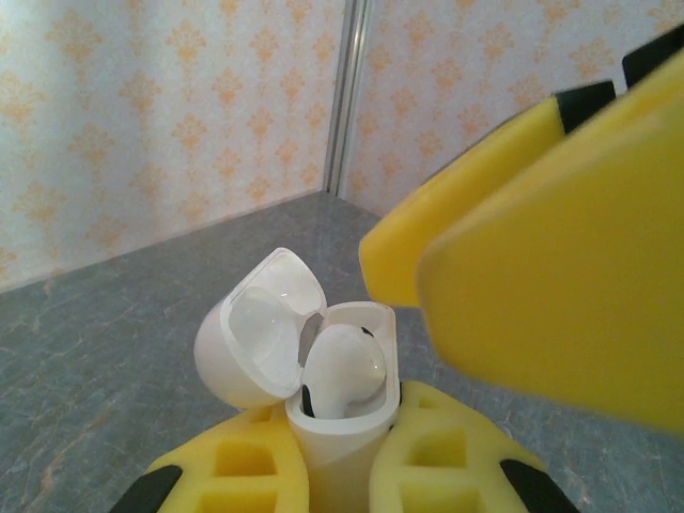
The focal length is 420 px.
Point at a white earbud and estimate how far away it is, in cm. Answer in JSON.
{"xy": [344, 374], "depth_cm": 7.6}
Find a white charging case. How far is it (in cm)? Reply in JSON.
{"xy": [340, 449], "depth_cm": 7.0}
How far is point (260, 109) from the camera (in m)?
0.724
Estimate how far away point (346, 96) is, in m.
0.841
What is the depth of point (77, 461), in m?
0.351
